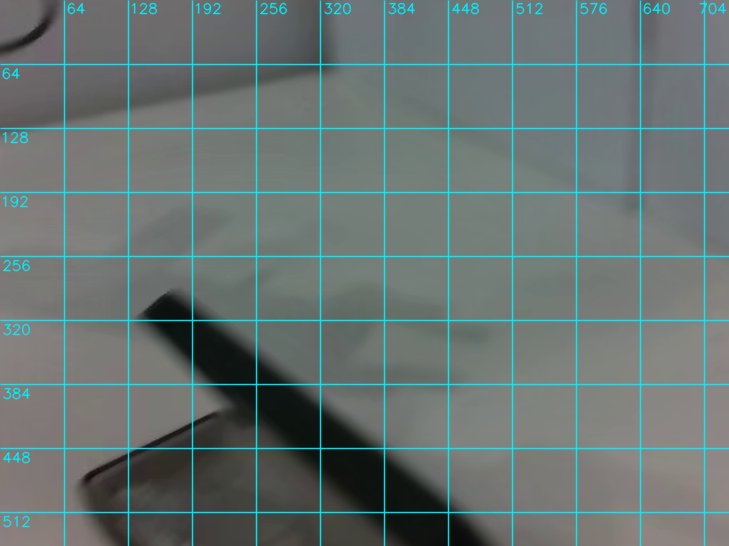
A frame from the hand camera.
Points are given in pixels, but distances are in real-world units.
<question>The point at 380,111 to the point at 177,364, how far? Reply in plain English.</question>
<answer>~350 mm</answer>
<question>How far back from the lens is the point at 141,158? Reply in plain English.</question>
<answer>637 mm.</answer>
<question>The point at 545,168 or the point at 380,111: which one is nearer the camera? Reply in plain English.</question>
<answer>The point at 545,168 is closer to the camera.</answer>
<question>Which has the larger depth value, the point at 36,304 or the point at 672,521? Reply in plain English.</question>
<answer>The farther one is the point at 36,304.</answer>
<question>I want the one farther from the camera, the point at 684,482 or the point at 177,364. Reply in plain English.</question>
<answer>That's the point at 177,364.</answer>
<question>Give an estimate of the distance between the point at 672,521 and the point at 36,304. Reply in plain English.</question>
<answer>That's roughly 336 mm.</answer>
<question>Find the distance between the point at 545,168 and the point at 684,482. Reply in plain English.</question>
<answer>My estimate is 285 mm.</answer>
